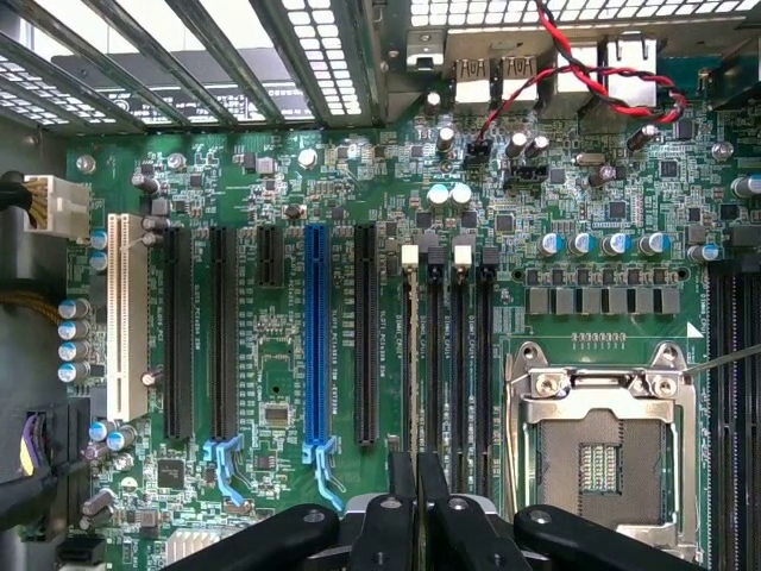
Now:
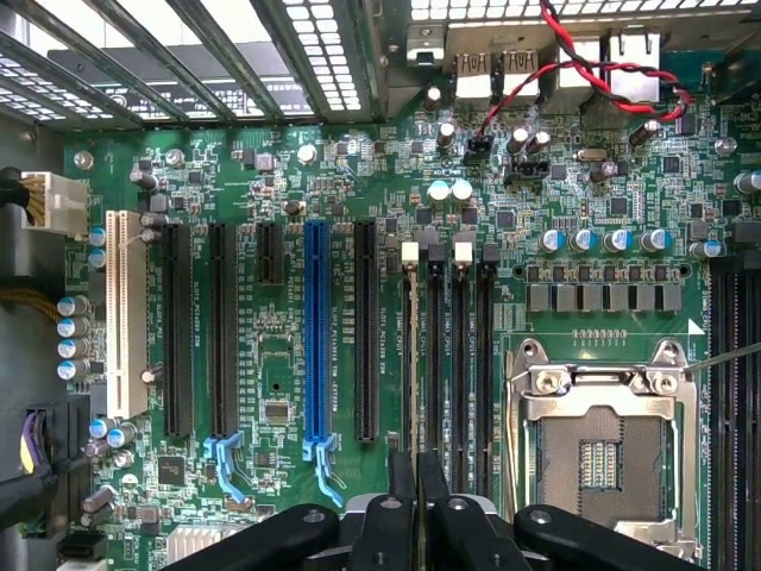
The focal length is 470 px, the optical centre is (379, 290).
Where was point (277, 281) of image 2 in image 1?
[278, 284]
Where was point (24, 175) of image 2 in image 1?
[27, 178]
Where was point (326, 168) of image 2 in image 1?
[326, 172]
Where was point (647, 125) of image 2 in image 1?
[645, 130]
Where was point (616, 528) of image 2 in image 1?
[616, 530]
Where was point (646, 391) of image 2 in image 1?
[645, 394]
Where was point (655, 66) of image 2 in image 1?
[652, 70]
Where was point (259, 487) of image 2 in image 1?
[259, 490]
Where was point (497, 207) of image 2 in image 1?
[496, 211]
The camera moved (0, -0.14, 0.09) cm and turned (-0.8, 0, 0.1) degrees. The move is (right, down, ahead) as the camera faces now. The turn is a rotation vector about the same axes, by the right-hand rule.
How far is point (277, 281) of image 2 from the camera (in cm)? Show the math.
Same point in image 1: (278, 284)
Lens distortion: small
Corrected for the turn = (278, 284) rotated by (0.8, 0, -0.1) degrees = (278, 278)
Parallax in y = 278 − 281 = -3 px, too small to triangulate
Depth by eye ≈ 20.0 cm
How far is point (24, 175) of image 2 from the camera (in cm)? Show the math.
Same point in image 1: (27, 178)
Lens distortion: small
Corrected for the turn = (27, 178) rotated by (0.8, 0, -0.1) degrees = (26, 172)
Parallax in y = 172 − 175 = -3 px, too small to triangulate
Depth by eye ≈ 18.4 cm
